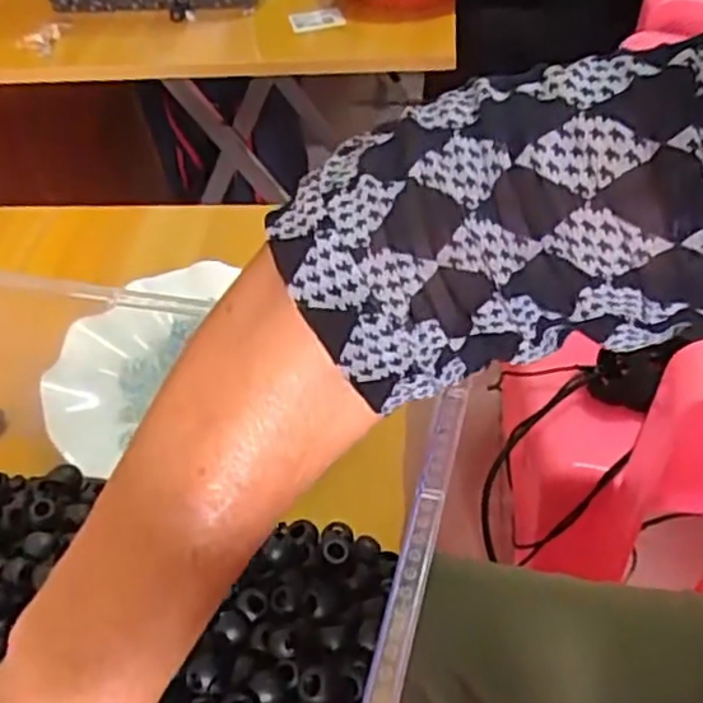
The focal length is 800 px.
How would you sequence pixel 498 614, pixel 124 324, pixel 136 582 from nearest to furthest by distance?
pixel 136 582 → pixel 498 614 → pixel 124 324

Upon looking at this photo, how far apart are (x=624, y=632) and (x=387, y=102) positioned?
1216mm

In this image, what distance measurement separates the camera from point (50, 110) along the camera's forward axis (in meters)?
1.169

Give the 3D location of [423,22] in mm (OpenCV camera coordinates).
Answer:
(81, -368, 889)

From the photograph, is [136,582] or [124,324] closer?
[136,582]

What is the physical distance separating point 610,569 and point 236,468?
0.483 metres

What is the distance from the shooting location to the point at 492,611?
1.523 ft

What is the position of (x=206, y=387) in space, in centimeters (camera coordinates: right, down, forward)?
(-4.4, 1.1, 25.1)

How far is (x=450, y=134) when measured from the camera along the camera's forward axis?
238mm

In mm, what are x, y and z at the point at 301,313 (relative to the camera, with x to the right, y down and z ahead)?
(-15, -11, 240)

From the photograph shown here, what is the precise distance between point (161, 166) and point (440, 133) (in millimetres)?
1212

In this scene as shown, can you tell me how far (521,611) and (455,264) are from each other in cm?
29.6

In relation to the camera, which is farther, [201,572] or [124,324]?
[124,324]

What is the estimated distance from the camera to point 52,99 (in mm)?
1151

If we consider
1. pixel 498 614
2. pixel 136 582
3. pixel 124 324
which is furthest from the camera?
pixel 124 324

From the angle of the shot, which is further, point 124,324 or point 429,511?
point 124,324

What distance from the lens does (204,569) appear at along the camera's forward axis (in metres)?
0.252

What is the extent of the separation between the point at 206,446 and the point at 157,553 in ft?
0.119

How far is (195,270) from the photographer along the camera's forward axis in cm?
54.8

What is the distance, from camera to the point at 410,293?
0.787 feet

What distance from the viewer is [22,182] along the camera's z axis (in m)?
1.276

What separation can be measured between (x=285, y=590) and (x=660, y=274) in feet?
0.733

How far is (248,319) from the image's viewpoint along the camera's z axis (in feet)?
0.813
